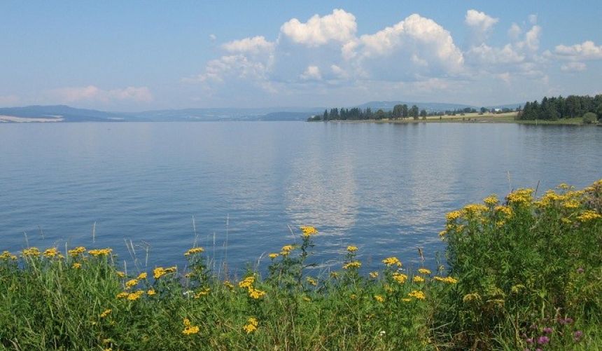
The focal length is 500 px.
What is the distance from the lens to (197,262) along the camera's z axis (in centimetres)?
767

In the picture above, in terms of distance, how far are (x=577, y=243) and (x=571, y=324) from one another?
126cm

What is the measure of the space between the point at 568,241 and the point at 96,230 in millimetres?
28047

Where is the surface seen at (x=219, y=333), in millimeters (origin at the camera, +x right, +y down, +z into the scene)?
(-1036, 2002, 6387)

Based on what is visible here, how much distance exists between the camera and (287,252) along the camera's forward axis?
762 cm

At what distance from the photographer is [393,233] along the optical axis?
29203 mm

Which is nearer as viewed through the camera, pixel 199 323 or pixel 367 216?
pixel 199 323

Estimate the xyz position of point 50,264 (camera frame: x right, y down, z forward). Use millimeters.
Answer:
(-5279, 1870, 10570)

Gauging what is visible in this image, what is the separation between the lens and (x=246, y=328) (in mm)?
5801

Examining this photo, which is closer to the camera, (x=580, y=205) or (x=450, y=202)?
(x=580, y=205)

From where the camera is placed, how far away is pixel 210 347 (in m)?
6.23

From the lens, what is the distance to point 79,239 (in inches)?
1113

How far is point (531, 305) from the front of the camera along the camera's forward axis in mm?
6879

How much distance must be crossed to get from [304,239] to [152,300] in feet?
7.72

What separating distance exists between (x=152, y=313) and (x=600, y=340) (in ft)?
19.1

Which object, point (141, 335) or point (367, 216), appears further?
point (367, 216)

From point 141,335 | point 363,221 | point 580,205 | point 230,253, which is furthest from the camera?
point 363,221

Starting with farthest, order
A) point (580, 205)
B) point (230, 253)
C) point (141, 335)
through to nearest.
point (230, 253) > point (580, 205) > point (141, 335)

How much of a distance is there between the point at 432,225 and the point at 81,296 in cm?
2612

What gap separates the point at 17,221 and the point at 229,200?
14.6 m

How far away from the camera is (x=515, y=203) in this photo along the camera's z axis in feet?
26.9

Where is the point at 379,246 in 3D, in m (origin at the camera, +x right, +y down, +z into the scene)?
(4.10, 3.75, 26.41)

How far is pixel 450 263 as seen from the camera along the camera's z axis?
791cm
